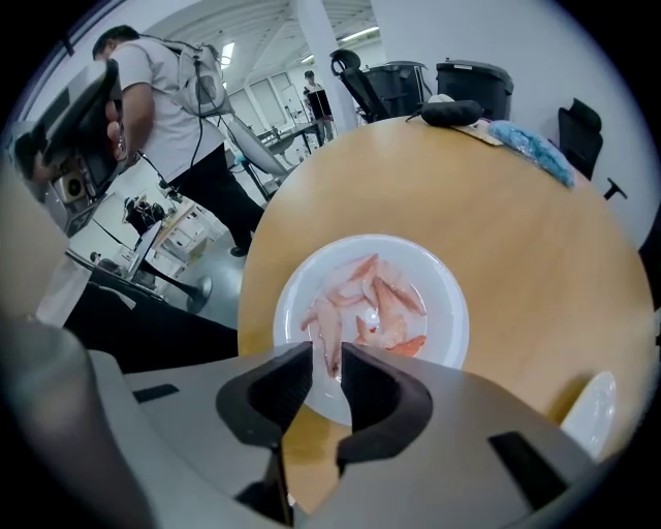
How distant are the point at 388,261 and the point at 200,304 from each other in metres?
1.933

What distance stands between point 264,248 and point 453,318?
20.9 cm

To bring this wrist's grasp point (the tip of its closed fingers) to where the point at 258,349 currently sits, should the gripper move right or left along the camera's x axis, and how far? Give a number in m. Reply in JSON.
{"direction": "left", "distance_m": 0.056}

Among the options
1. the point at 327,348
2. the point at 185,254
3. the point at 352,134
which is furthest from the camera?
the point at 185,254

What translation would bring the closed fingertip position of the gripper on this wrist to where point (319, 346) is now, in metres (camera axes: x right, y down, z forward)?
(0.001, 0.010, 0.009)

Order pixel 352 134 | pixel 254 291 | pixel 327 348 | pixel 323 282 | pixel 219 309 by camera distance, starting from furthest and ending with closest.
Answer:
pixel 219 309 → pixel 352 134 → pixel 254 291 → pixel 323 282 → pixel 327 348

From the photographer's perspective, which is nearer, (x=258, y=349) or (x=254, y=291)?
(x=258, y=349)

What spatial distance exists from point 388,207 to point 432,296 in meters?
0.115

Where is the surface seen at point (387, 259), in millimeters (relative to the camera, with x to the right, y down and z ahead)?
(53, -6, 131)

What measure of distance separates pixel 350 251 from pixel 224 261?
6.246ft

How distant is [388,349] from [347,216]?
147 millimetres

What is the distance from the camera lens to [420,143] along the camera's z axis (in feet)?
0.794

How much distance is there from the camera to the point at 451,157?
19.6cm

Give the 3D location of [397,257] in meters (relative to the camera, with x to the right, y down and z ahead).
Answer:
(0.061, -0.008, 0.129)

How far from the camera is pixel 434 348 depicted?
0.089 meters

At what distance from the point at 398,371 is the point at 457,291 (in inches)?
3.16

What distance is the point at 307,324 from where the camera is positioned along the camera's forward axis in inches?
4.91

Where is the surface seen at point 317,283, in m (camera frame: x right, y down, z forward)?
(-0.008, 0.015, 0.138)

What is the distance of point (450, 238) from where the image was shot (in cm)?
13.1

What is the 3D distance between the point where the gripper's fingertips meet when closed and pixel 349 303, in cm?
3.9

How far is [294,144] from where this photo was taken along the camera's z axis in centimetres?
171.0

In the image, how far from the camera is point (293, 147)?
5.683 ft

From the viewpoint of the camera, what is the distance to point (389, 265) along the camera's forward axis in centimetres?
12.9

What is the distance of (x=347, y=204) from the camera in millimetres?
194

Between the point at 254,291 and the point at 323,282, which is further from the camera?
the point at 254,291

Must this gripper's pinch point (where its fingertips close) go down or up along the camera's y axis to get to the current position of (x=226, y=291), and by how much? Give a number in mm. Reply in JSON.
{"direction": "down", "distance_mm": 192}
